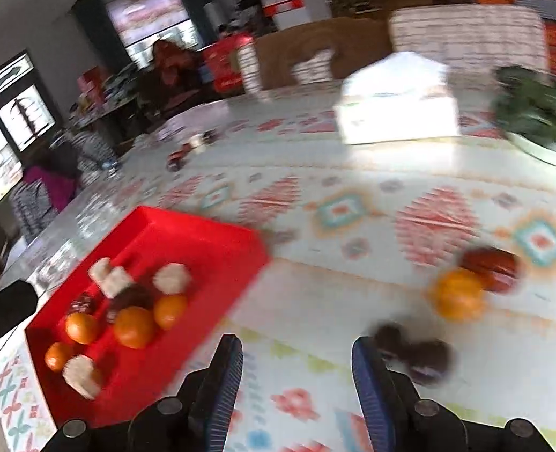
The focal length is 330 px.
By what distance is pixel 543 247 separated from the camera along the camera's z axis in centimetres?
18.8

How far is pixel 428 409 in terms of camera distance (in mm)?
68

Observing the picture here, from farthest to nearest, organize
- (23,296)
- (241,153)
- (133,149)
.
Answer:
(133,149)
(241,153)
(23,296)

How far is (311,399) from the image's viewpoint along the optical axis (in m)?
0.18

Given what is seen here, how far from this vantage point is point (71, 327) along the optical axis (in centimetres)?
27.2

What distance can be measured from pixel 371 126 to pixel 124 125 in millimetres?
4074

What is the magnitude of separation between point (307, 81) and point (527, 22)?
2.131 ft

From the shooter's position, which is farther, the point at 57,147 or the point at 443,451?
the point at 57,147

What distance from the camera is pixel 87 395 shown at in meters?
0.22

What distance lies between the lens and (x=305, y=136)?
474 millimetres

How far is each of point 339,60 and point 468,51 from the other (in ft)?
1.16

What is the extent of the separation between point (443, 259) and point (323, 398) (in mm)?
132

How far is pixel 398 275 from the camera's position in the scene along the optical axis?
226 mm

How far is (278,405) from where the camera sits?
0.596ft

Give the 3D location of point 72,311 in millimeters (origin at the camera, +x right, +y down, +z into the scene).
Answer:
(-233, 90, 309)

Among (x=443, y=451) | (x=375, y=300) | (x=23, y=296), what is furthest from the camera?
(x=375, y=300)

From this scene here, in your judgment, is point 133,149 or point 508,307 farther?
point 133,149

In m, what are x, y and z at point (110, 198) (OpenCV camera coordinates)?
(-0.345, -0.063, 0.617)

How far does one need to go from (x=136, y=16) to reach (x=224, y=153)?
6056mm

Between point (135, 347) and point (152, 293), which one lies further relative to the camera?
point (152, 293)

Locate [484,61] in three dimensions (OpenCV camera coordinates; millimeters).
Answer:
(501, -427, 628)

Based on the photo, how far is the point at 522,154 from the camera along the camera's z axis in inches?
10.90

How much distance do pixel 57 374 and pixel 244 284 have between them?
231 millimetres
